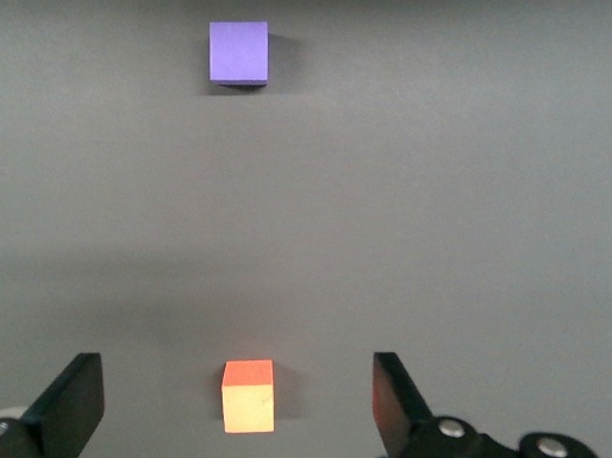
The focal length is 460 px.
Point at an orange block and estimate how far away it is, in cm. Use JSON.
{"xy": [248, 395], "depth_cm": 54.5}
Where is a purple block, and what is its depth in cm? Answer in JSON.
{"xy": [238, 51], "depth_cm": 48.8}
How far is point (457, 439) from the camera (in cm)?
9.9
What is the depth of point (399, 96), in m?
0.546
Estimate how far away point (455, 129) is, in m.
0.551
